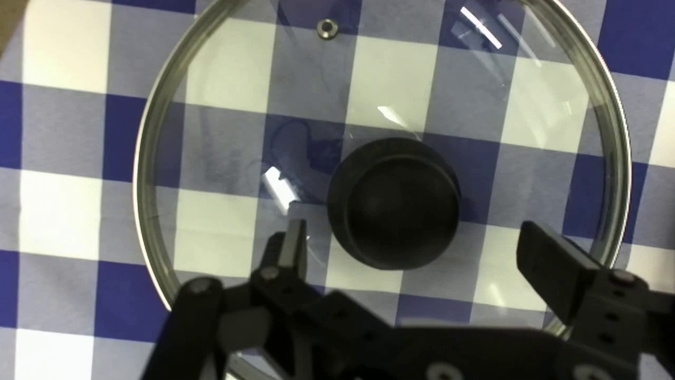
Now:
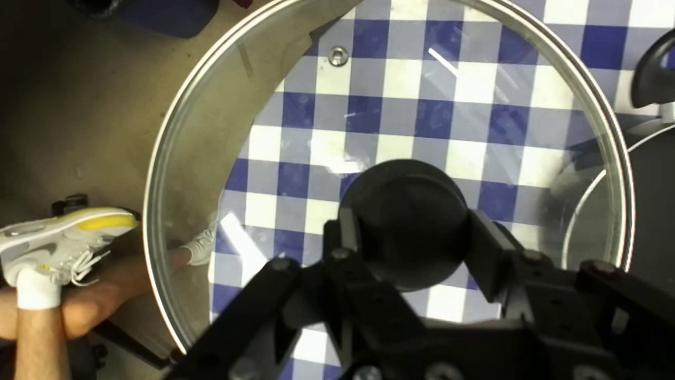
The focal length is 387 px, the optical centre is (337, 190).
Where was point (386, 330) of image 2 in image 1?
on the gripper
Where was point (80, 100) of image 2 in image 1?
out of view
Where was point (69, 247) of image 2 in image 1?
out of view
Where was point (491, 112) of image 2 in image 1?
[608, 2]
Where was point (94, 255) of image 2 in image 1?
out of view
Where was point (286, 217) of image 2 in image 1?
[122, 233]
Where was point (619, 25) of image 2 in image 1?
out of view
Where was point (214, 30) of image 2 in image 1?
out of view
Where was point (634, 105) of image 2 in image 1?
out of view
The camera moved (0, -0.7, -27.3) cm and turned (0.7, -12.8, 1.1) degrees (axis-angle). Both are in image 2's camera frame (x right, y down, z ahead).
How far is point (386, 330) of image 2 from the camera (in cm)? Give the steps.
Same point in image 1: it moves with the camera, so can't triangulate
Depth ≈ 8.7 cm
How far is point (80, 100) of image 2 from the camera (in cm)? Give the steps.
Same point in image 1: out of view, so can't triangulate
Depth ≈ 138.4 cm
